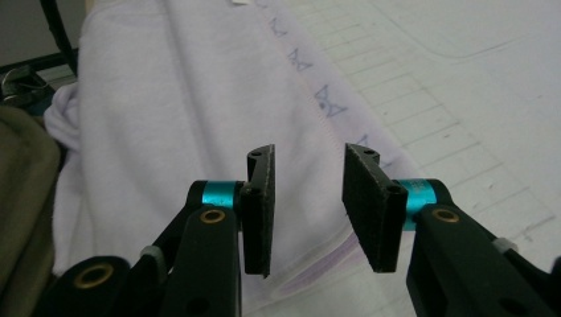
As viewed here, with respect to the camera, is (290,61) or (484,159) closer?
(484,159)

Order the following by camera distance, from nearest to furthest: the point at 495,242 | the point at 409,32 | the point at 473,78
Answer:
the point at 495,242 < the point at 473,78 < the point at 409,32

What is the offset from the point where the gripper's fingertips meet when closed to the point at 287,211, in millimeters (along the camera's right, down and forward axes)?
(-4, 26, 60)

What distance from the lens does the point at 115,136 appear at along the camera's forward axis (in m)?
0.21

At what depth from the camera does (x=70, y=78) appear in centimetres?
117.7

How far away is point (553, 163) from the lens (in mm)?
183

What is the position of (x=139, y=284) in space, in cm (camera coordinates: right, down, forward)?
(-2.8, 2.5, 5.7)

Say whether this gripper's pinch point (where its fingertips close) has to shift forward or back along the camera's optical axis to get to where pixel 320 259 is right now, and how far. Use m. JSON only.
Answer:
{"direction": "forward", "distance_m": 0.044}

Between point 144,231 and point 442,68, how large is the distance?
25.4cm

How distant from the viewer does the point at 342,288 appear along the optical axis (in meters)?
0.15

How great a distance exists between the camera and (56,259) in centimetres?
23.2

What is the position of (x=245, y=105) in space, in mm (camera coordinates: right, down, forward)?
(-27, -41, 223)

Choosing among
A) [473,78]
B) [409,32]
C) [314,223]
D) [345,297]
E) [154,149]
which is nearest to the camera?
[345,297]

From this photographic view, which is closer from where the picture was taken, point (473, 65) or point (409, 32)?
point (473, 65)

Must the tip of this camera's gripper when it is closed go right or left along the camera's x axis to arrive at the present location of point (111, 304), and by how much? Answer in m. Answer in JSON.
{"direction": "left", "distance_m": 0.037}

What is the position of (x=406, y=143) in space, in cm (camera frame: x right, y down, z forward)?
(8.7, -1.0, 19.6)

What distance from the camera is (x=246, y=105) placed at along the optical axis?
0.22 metres

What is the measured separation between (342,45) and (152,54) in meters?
0.17

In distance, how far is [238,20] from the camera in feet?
0.95

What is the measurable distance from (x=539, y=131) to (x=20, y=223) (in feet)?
1.31

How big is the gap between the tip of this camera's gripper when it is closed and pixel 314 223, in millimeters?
65

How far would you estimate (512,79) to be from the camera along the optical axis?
8.87 inches

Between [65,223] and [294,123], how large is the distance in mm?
214

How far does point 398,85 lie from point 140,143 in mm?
201

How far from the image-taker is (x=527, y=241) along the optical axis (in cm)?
15.7

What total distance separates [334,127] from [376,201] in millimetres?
132

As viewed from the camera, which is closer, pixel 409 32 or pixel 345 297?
pixel 345 297
